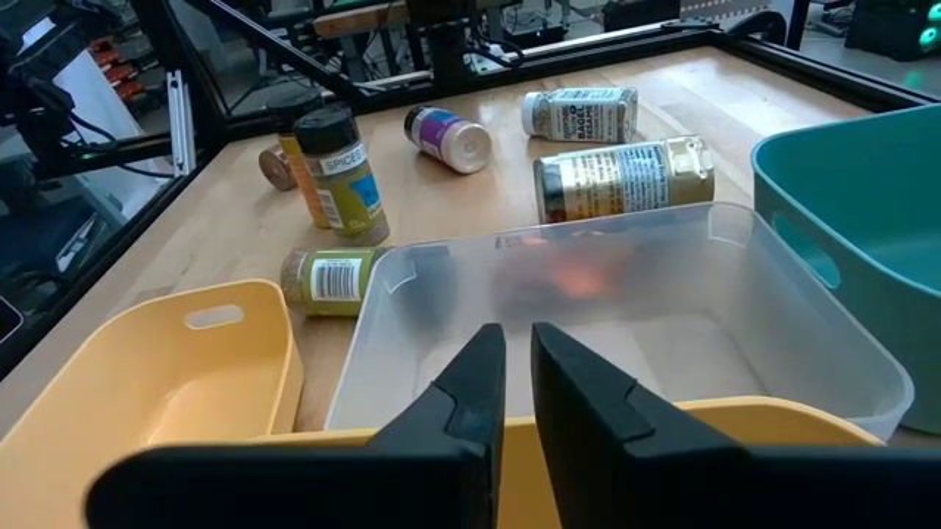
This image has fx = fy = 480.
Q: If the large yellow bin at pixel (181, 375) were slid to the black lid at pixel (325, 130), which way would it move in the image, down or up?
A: up
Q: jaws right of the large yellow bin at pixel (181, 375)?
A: yes
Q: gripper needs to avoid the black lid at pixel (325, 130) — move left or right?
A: right
